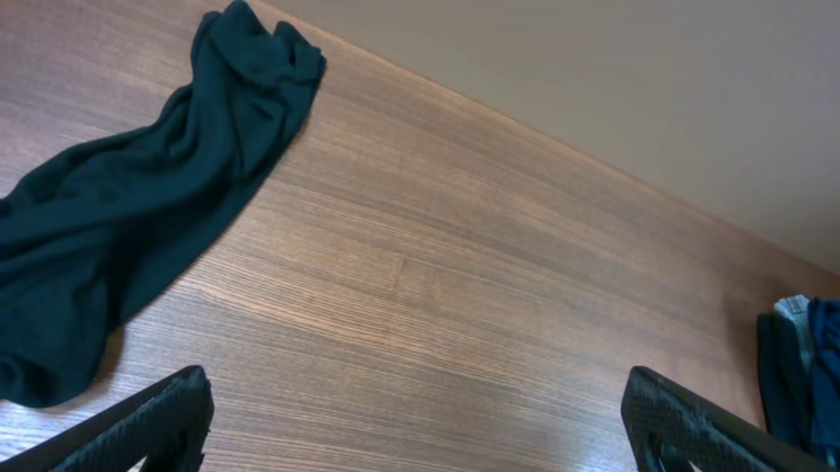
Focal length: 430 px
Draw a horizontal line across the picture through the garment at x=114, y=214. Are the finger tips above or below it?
below
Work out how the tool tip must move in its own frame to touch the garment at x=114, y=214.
21.7 centimetres to the left, 4.5 centimetres down and 20.5 centimetres forward
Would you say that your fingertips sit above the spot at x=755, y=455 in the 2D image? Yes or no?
yes
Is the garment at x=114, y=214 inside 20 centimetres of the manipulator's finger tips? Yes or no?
no
